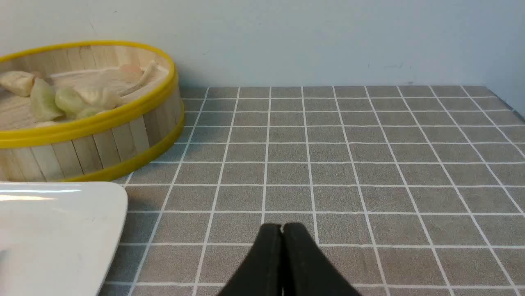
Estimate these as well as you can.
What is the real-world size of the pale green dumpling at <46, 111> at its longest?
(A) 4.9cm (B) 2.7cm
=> A
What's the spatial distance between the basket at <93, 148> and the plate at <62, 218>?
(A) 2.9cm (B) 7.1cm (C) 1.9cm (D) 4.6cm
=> B
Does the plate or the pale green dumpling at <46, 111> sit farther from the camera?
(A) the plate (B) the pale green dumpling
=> B
